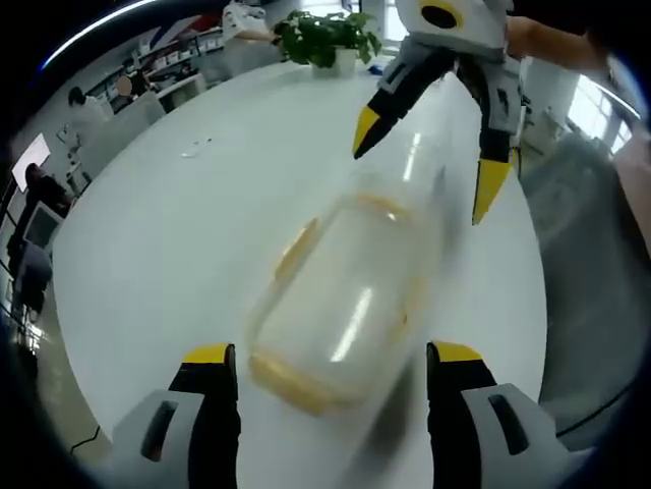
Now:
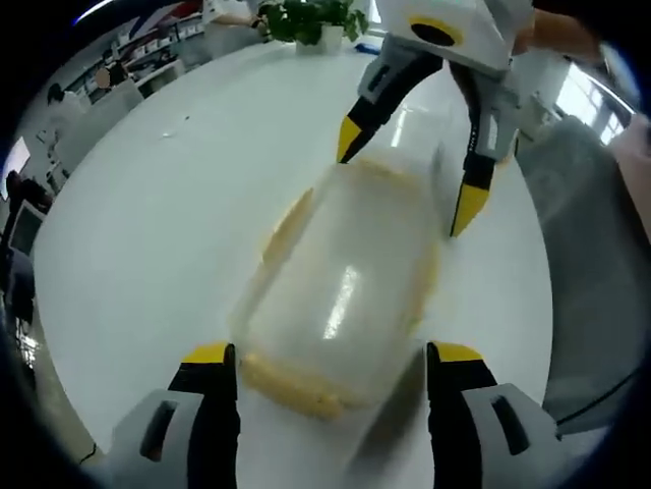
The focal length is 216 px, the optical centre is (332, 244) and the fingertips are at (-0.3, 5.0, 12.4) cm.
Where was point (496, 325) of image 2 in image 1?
[491, 332]
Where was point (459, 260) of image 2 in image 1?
[457, 270]
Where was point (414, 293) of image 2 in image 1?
[415, 297]
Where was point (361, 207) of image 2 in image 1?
[368, 230]
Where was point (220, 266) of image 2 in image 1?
[236, 280]
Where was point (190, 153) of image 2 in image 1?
[211, 171]
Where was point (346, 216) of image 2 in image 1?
[356, 238]
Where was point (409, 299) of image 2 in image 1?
[410, 302]
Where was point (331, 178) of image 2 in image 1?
[341, 204]
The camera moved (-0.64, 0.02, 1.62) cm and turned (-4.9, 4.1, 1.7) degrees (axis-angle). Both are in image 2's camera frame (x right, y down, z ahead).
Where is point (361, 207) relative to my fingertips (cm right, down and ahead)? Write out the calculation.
In image 1: (368, 230)
Lens distortion: small
Corrected for the turn = (368, 230) rotated by (4.9, -4.1, -1.7) degrees = (352, 211)
Shift in x = 352 − 361 = -9 px, too small to triangulate
Depth by eye ≈ 17.9 cm
Right of the camera = (x − centre x) × depth / focal length = (361 − 332) × 17.9 / 216 = 2.4 cm
Down from the camera = (y − centre y) × depth / focal length = (207 − 244) × 17.9 / 216 = -3.1 cm
Offset = (right, down, depth) − fingertips = (2.4, -3.1, 17.9) − (-0.3, 5.0, 12.4) = (2.7, -8.1, 5.5) cm
Would the fingertips close on that exact spot? no
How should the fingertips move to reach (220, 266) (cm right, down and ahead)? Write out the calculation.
In image 1: (236, 280)
Lens distortion: small
Corrected for the turn = (236, 280) rotated by (4.9, -4.1, -1.7) degrees = (219, 265)
Shift in x = 219 − 220 = -1 px, too small to triangulate
Depth by eye ≈ 14.9 cm
Right of the camera ≈ -8.6 cm
Down from the camera ≈ 1.7 cm
Offset = (right, down, depth) − fingertips = (-8.6, 1.7, 14.9) − (-0.3, 5.0, 12.4) = (-8.3, -3.3, 2.5) cm
Would the fingertips close on that exact spot? no
